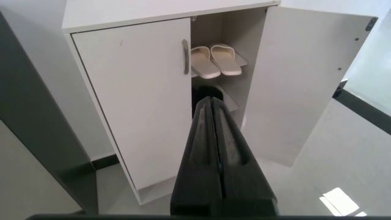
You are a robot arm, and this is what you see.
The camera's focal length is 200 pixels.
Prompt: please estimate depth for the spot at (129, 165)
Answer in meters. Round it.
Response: 0.77 meters

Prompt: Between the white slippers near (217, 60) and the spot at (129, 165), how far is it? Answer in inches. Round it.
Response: 20 inches

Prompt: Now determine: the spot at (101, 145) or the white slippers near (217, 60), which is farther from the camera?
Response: the spot at (101, 145)

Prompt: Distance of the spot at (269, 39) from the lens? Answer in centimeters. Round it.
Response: 60 centimeters

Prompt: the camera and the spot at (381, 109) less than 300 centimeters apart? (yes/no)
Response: yes

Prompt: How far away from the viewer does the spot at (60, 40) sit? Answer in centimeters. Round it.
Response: 64 centimeters

